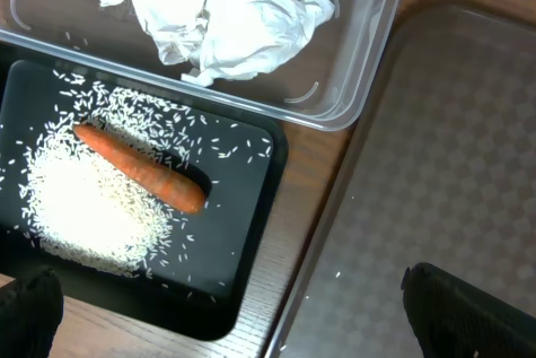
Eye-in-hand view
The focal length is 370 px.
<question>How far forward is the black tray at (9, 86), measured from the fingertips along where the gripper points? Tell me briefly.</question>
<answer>25.5 centimetres.</answer>
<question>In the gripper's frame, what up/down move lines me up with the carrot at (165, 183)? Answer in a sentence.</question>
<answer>Move the gripper 8.1 centimetres down.</answer>
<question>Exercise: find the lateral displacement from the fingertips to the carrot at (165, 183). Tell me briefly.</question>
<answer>5.2 centimetres left, approximately.</answer>
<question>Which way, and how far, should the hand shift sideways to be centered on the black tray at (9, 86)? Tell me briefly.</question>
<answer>20.1 centimetres left, roughly.</answer>
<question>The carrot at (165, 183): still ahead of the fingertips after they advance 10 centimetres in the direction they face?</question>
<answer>Yes</answer>
